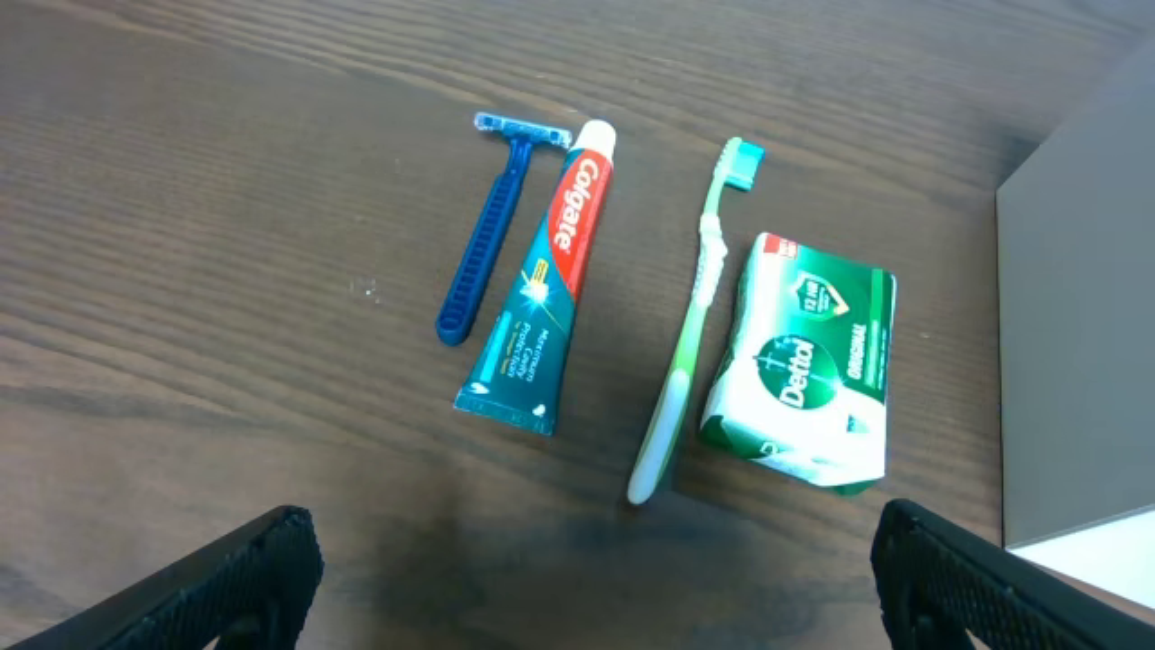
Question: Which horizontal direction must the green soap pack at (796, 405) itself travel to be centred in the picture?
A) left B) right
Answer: A

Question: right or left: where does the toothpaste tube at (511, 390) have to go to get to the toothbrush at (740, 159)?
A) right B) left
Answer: A

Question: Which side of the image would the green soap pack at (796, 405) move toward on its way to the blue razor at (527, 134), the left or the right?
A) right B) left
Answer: B

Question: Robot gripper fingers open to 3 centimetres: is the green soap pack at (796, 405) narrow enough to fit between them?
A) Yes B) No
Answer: B

